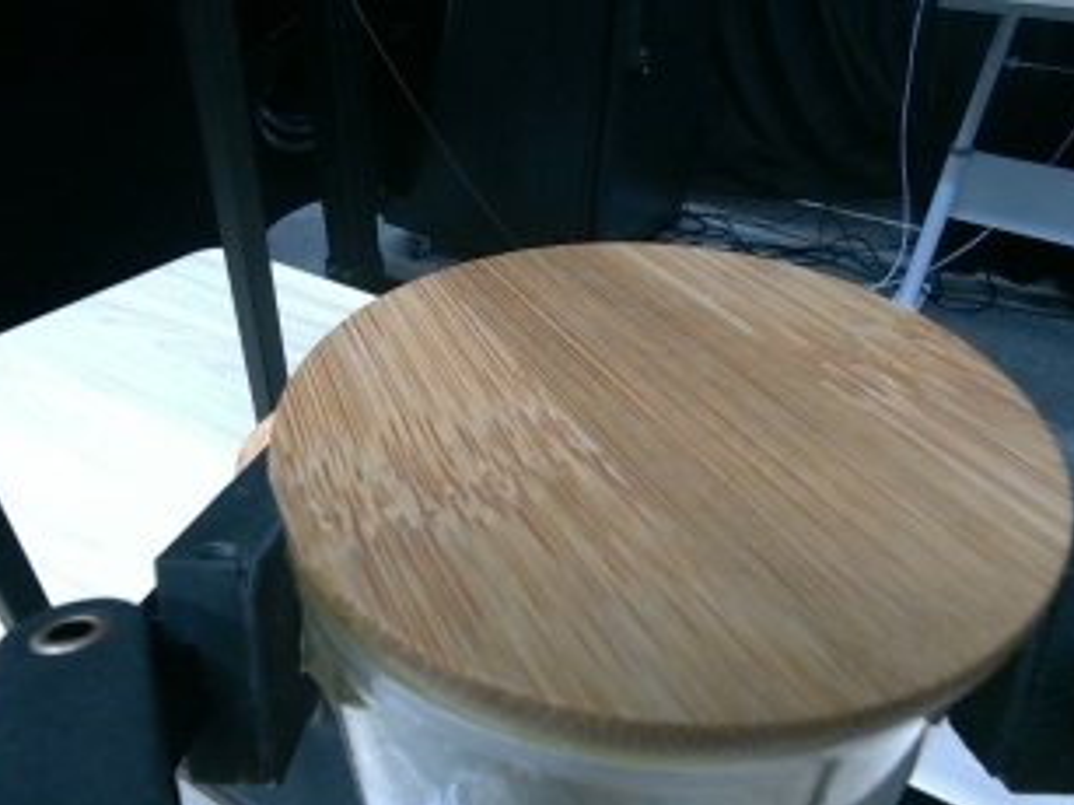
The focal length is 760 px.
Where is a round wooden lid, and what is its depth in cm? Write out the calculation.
Position in the image: (673, 495)
Endpoints: (281, 497), (1068, 497)
Size in the image = 1068 - 281 = 787 px
Actual size ≈ 7.1 cm
Depth = focal length × actual size / size in the image = 760 × 7.1 / 787 = 6.9 cm
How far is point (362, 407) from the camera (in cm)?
7.8
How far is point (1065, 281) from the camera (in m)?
1.893
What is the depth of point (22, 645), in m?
0.062
